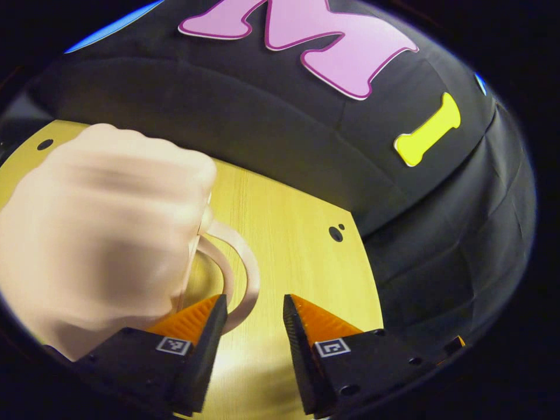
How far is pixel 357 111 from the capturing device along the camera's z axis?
282 mm

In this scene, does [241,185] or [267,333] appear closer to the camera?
[267,333]

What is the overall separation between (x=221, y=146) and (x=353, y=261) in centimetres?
56.5

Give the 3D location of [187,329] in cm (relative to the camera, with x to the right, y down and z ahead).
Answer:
(-4.4, 6.8, 6.7)

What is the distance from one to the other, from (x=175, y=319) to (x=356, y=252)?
0.66 metres

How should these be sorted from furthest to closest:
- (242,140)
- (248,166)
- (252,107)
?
(248,166), (242,140), (252,107)

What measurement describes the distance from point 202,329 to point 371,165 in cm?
47.2

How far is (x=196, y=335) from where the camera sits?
6.3 centimetres

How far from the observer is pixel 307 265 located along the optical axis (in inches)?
18.82

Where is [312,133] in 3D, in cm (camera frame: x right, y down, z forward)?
(6.5, -16.2, 32.7)

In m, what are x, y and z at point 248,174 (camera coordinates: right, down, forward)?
(-0.082, -0.108, 0.490)

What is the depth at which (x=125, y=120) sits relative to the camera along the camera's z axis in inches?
9.34

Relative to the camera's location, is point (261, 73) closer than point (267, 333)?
Yes

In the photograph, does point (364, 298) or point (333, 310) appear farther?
point (364, 298)

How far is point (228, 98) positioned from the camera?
244 mm

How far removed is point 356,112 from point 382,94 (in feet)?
0.25

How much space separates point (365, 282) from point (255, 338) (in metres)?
0.45

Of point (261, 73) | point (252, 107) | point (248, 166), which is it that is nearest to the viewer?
point (261, 73)

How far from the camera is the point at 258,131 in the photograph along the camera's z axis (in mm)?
319

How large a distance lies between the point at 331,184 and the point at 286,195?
0.13m

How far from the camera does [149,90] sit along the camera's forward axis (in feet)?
0.63

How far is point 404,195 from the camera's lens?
1.763 ft

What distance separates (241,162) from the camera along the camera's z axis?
397mm
